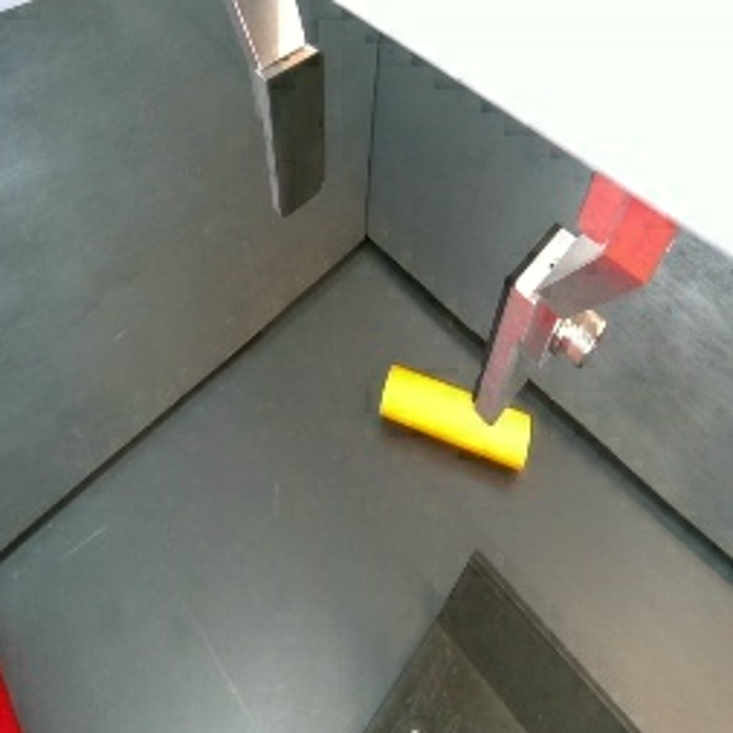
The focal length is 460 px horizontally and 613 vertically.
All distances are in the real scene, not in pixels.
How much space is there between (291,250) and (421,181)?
118 millimetres

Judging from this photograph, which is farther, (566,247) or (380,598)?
(380,598)

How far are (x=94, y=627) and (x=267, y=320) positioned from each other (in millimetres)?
194

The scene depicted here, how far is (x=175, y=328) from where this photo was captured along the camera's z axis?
323 mm

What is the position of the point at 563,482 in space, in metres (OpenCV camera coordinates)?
(0.135, 0.060, 0.312)

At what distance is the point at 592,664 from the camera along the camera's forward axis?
0.26m

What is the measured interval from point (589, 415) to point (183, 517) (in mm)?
280

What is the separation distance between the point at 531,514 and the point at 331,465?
13.6cm

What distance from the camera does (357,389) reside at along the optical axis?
343 millimetres

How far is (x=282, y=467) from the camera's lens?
312 mm

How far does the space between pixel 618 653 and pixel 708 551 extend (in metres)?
0.09

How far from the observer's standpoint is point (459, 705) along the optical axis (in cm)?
24.2

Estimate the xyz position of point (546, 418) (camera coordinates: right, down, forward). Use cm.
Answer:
(13.2, 2.9, 33.5)

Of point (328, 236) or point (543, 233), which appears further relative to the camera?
point (328, 236)

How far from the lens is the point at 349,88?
392 mm

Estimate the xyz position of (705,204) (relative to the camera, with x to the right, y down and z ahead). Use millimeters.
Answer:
(45, -16, 61)

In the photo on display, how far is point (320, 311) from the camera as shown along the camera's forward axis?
0.38 metres

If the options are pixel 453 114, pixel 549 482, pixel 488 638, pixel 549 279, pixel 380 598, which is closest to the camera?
pixel 549 279

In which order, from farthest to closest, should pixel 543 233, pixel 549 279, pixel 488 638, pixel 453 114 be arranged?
pixel 453 114 → pixel 543 233 → pixel 488 638 → pixel 549 279

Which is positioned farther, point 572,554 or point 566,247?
point 572,554

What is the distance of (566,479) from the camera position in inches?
12.30

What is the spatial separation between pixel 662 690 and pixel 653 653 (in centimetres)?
1.4

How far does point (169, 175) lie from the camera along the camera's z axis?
12.47 inches
